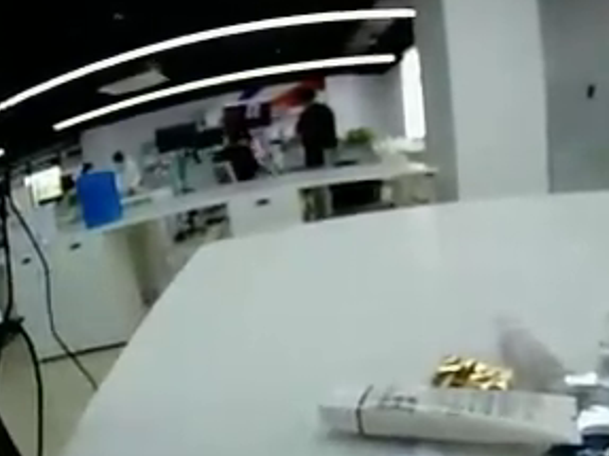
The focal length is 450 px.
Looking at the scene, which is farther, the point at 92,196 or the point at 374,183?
the point at 374,183

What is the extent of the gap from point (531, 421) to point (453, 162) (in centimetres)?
269.5

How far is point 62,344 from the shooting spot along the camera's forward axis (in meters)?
2.362

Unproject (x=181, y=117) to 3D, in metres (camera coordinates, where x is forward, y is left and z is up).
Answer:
(5.800, 1.675, 1.515)

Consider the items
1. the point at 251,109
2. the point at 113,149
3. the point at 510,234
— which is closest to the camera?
the point at 510,234

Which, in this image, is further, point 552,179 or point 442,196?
point 552,179

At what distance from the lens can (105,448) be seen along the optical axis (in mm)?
341

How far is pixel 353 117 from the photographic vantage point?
5.548 metres

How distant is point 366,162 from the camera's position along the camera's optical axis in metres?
3.428

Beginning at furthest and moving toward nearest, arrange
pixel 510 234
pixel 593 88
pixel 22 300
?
1. pixel 593 88
2. pixel 22 300
3. pixel 510 234

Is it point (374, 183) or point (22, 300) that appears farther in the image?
point (374, 183)

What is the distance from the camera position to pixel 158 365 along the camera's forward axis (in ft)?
1.615

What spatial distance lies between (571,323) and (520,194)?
269.8cm

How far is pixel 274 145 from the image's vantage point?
14.972ft

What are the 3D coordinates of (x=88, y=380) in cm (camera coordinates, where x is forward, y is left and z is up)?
(220.2, 124.0, -75.3)

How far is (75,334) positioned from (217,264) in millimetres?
2040

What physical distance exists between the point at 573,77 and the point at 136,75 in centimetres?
496.1

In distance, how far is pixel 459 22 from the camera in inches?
99.16

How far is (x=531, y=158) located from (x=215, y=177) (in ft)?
9.093

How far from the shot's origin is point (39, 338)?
2.439 meters

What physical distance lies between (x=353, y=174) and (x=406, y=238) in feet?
5.880

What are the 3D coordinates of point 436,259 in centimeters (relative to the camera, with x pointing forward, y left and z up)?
(70.5, -21.1, -4.9)

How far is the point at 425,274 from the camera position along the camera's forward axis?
0.639m
